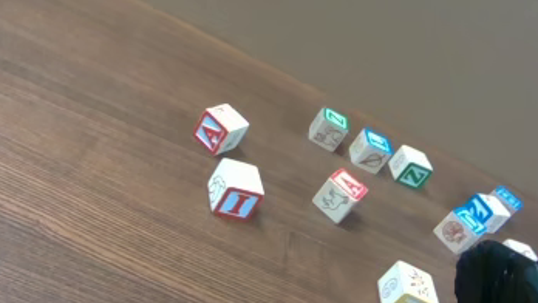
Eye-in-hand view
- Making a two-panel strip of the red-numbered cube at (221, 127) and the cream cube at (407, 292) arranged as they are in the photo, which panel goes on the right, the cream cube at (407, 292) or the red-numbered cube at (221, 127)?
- the cream cube
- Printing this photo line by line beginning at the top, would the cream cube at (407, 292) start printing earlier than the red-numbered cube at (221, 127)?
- no
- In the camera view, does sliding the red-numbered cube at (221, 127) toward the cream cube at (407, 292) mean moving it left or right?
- right
